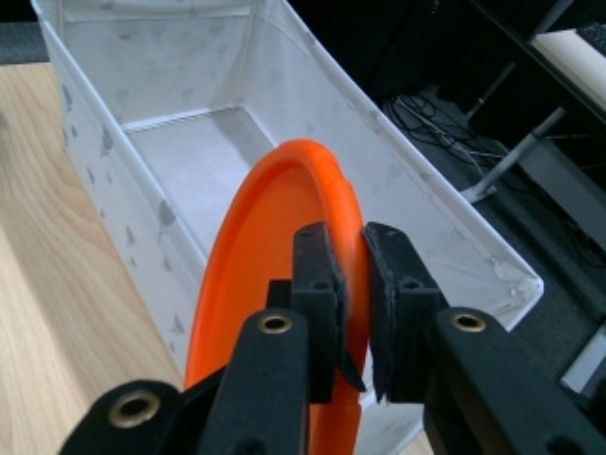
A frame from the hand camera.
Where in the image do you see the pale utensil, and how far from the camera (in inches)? not in the image
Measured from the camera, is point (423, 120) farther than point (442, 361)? yes
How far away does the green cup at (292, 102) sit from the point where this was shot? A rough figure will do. not in frame
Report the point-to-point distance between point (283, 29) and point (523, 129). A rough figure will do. 70 in
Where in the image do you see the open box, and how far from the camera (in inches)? (197, 171), 22 in
